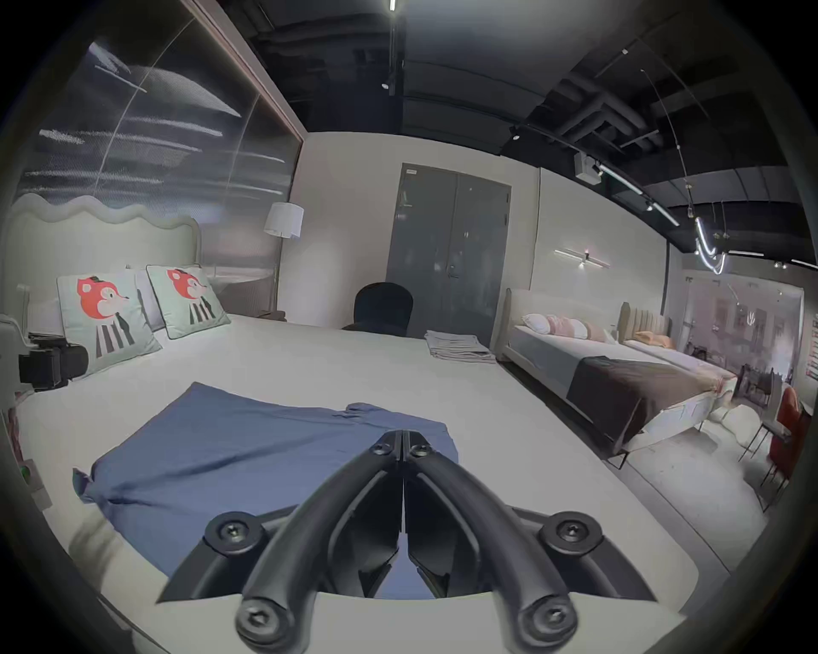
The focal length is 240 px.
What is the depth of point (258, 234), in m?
2.10
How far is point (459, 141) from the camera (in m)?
2.44
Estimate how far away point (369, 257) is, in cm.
273.3
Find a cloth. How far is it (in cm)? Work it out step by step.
Location: (444, 346)
Opposite edges: (427, 343), (489, 350)
Size in pixels = √((489 − 427)² + (350 − 343)²) = 62 px
Actual size ≈ 30.1 cm
Depth = focal length × actual size ÷ size in pixels = 240 × 30.1 ÷ 62 = 116.5 cm
